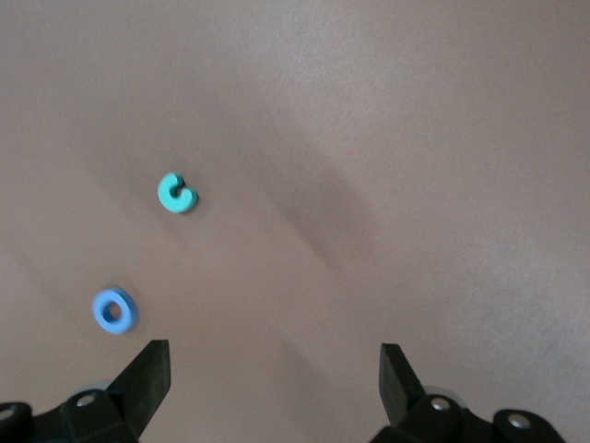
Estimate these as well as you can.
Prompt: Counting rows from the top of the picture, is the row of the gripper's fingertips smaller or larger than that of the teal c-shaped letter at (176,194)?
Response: The row number is larger for the gripper's fingertips.

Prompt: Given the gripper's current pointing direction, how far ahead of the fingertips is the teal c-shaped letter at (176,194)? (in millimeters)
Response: Something like 84 mm.

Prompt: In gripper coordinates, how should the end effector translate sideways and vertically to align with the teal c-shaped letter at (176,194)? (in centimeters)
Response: You'd move 7.2 cm left and 7.6 cm up.

